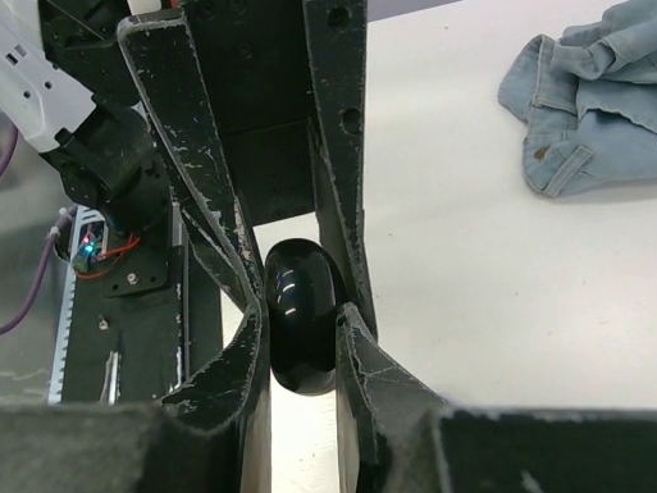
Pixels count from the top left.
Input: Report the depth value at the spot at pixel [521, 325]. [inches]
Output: Roughly 16.8 inches.
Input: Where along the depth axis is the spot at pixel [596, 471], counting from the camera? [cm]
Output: It's about 3.2 centimeters away.
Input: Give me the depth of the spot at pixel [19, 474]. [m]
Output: 0.031 meters, roughly.
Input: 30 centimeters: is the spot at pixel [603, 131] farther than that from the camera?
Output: Yes
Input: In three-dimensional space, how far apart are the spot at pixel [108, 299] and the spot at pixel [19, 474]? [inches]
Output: I get 20.0 inches.
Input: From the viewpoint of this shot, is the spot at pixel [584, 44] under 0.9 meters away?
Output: Yes
